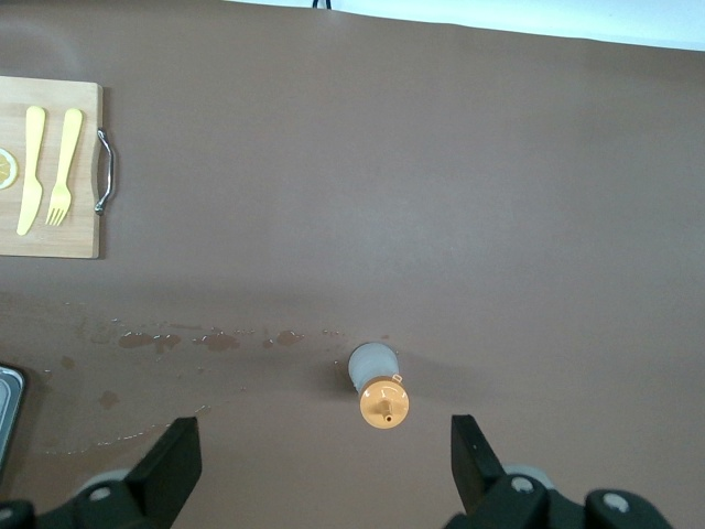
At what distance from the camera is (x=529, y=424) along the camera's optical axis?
63.0 cm

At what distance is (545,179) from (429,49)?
254 millimetres

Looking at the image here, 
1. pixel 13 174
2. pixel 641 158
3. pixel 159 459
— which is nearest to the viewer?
pixel 159 459

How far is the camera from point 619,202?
0.63 meters

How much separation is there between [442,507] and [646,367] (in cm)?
37.1

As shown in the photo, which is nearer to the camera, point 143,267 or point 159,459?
point 159,459

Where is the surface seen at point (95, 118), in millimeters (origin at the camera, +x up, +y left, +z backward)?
(203, 357, -580)

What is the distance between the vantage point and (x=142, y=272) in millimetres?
602

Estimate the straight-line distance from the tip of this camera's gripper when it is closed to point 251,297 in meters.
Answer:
0.47

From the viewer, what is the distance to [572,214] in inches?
24.59

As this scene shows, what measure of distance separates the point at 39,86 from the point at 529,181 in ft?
2.28

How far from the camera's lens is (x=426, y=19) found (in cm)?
60.9

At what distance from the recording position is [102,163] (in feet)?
1.93

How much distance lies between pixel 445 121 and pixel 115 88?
0.47 metres

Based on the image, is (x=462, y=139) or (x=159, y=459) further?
(x=462, y=139)

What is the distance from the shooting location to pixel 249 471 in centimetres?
61.5

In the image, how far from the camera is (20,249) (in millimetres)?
577

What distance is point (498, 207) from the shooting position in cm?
62.0

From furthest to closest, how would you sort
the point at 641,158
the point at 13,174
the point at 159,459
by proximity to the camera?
the point at 641,158 → the point at 13,174 → the point at 159,459

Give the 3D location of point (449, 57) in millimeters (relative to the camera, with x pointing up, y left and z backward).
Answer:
(301, -137, -612)

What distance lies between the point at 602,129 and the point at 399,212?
0.33m

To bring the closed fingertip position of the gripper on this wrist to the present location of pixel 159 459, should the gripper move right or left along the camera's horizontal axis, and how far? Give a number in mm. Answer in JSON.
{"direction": "left", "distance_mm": 44}

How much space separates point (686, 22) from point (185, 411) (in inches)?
35.63

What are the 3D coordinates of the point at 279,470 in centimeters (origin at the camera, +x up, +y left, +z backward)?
(-29.6, 11.1, -61.7)

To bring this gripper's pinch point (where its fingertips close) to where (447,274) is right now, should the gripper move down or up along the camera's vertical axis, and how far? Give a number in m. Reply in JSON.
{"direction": "up", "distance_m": 0.047}

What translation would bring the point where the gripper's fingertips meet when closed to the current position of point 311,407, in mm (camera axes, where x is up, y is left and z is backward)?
(-144, 53, -452)
